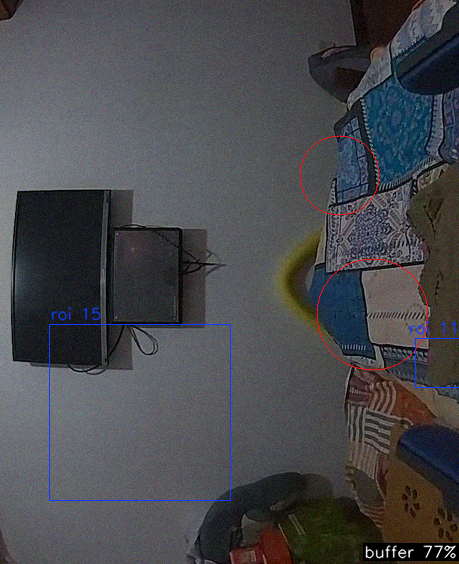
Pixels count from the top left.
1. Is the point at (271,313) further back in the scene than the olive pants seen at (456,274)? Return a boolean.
True
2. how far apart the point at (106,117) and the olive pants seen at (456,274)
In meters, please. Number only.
1.69
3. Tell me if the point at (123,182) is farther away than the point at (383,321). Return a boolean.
True
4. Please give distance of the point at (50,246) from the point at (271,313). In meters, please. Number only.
1.00
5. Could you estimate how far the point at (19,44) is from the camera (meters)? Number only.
1.67
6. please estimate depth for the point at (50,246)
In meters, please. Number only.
1.59
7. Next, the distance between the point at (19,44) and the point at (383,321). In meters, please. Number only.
2.20
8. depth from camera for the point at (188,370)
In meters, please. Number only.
1.70
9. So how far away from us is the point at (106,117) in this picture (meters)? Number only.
1.71
